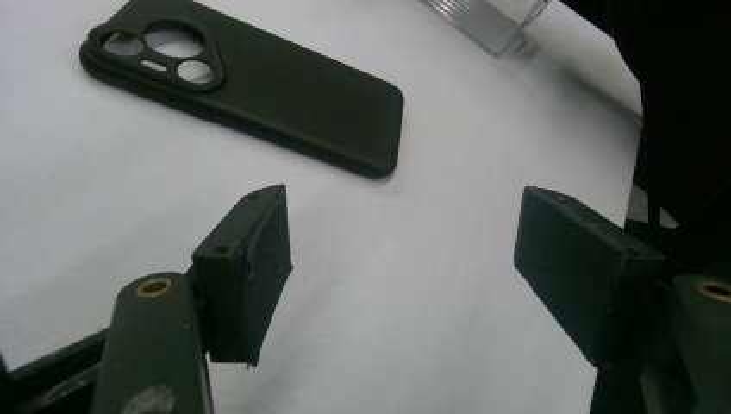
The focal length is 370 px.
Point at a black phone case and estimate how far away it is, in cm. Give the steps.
Position in the image: (283, 94)
Edge pixels: (102, 24), (399, 135)
Size in pixels = sqrt((399 - 102)^2 + (135 - 24)^2) = 317 px
Real size: about 16.1 cm
Distance = focal length * real size / size in pixels = 370 * 16.1 / 317 = 18.8 cm
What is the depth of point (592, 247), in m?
0.078
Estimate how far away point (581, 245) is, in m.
0.081
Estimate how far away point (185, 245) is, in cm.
15.2
